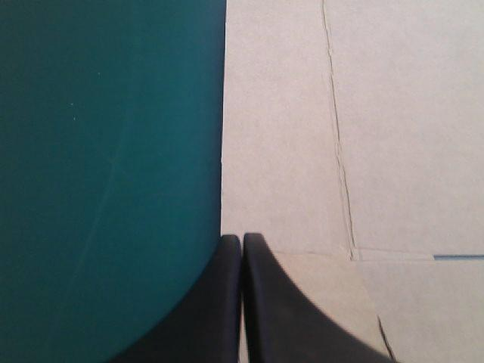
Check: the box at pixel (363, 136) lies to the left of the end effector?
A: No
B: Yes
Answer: A: No
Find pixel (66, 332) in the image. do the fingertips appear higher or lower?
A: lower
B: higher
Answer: B: higher
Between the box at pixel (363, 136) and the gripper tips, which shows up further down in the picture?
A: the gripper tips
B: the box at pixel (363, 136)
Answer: A: the gripper tips
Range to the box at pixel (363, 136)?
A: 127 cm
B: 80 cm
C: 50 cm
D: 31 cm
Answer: D: 31 cm
